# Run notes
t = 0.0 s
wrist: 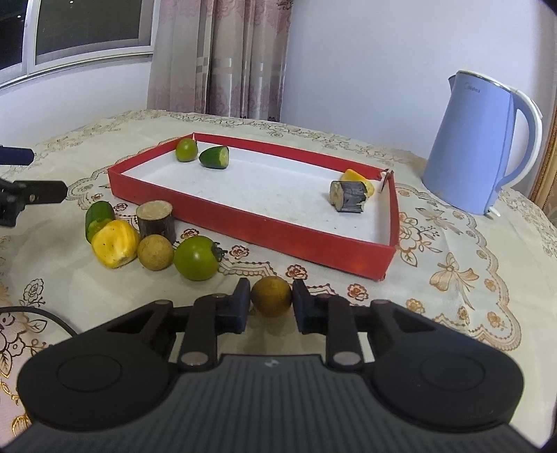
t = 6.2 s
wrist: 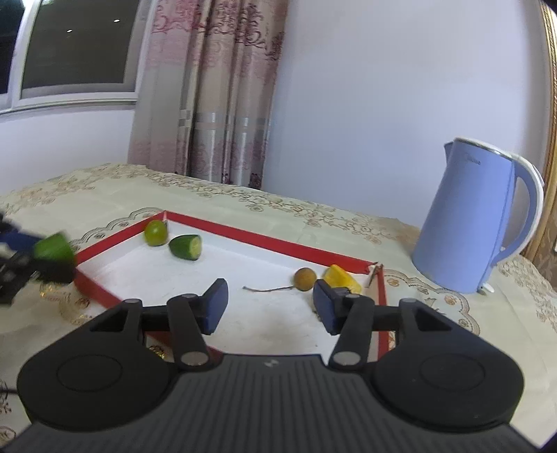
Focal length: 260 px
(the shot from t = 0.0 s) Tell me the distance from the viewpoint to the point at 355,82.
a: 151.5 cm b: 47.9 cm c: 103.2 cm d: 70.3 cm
c
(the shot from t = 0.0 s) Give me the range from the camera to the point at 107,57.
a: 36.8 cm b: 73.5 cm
b
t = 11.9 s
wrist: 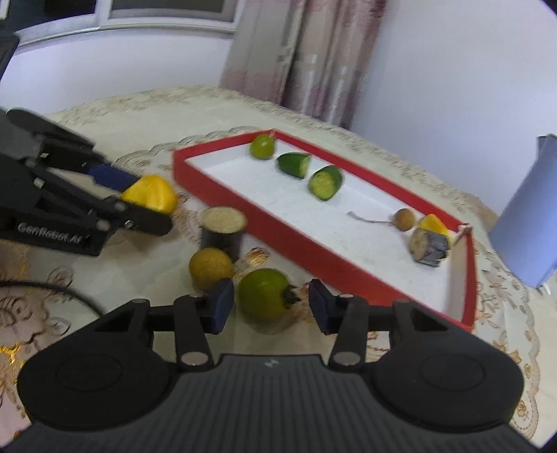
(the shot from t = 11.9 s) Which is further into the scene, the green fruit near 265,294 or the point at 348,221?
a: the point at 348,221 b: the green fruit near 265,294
a
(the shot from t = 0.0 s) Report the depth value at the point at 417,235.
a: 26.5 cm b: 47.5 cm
a
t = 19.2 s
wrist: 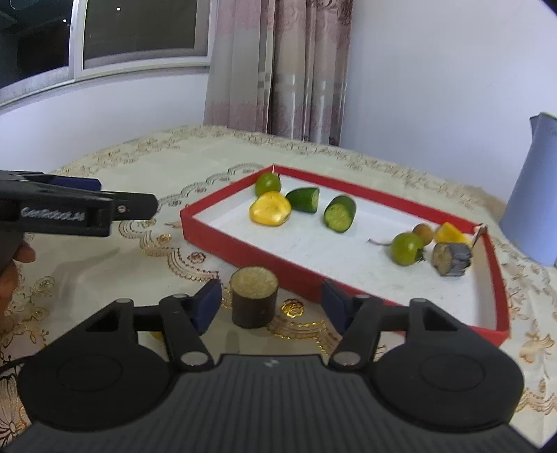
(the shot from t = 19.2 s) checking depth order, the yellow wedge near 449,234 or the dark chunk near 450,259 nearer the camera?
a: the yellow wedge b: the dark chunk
b
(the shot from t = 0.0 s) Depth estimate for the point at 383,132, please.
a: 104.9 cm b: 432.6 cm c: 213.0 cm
a
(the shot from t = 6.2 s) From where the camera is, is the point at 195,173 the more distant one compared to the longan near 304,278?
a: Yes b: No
a
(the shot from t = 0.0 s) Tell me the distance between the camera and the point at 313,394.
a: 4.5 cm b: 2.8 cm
a
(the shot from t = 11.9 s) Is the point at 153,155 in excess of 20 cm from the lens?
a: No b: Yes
b
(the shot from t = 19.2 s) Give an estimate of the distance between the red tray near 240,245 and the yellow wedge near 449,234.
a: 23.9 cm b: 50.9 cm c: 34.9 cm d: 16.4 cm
a
